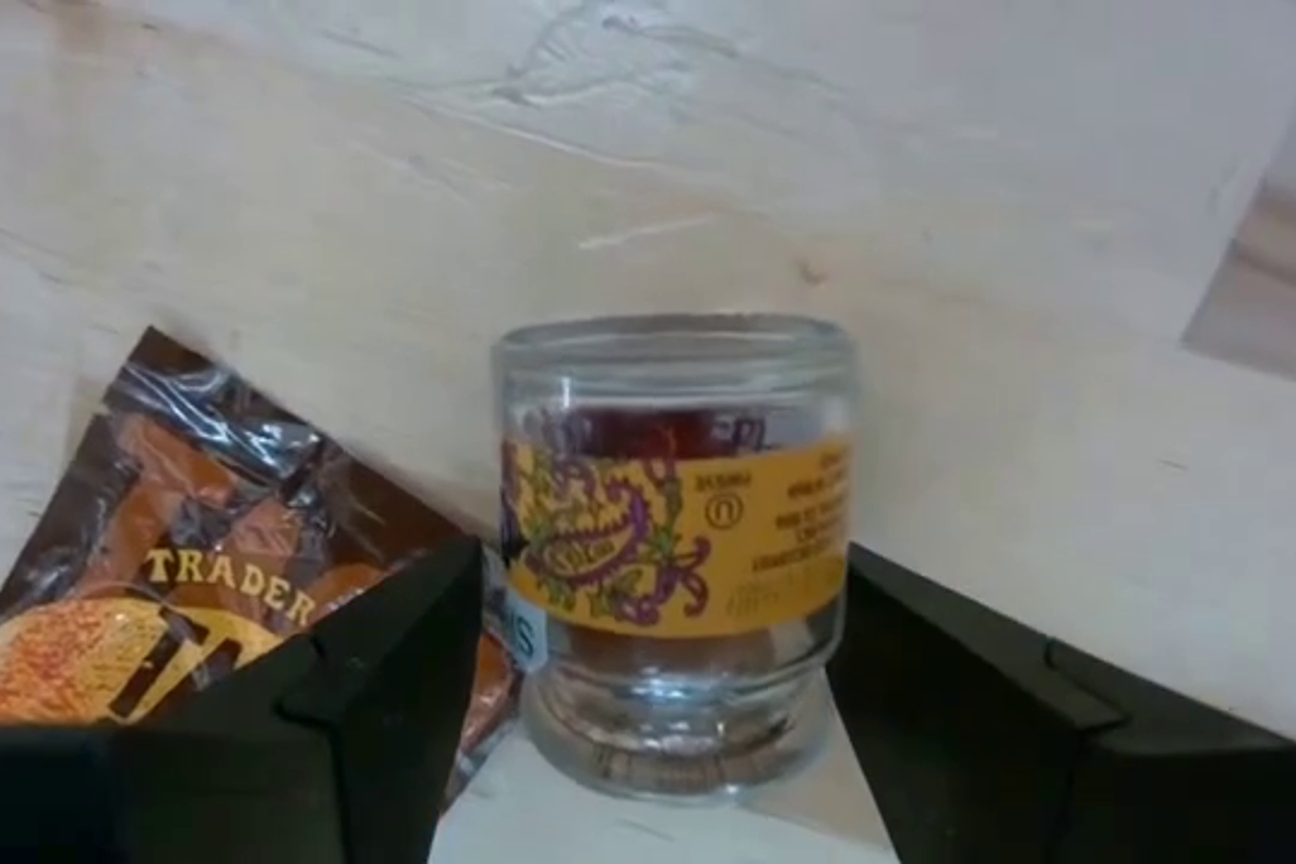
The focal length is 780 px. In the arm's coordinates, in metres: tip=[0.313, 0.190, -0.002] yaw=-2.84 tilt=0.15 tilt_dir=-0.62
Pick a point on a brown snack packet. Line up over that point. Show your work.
Brown snack packet: pixel (169, 601)
Spot straight below the gripper: (654, 568)
Gap right in the picture ≈ -0.075 m
Gap up in the picture ≈ -0.010 m
Picture right, in the arm's axes = (cos(yaw), sin(yaw)) = (cos(-2.84), sin(-2.84)) = (-0.955, -0.297)
Picture up, in the arm's axes = (-sin(yaw), cos(yaw)) = (0.297, -0.955)
Move = gap right × picture right + gap up × picture up = -0.075 × (-0.955, -0.297) + (-0.010) × (0.297, -0.955) = (0.069, 0.032) m
Target = tip + move = (0.313, 0.190) + (0.069, 0.032) = (0.382, 0.222) m
Distance to move = √(0.069² + 0.032²) = 0.076 m
Lined up to begin with (within 0.02 m)? 0.076 ≥ 0.02, so no
